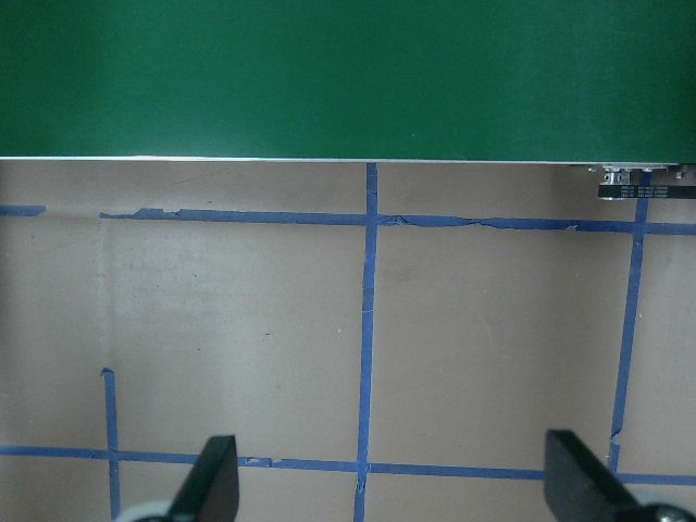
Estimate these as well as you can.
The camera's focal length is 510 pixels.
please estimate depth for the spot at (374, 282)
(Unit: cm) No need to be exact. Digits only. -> 46
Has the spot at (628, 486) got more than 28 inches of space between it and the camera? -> no
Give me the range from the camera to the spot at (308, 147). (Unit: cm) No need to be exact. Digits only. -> 38
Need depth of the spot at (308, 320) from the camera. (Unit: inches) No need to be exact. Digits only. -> 19
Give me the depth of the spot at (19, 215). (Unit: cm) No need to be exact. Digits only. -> 47
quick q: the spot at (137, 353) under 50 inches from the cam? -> yes
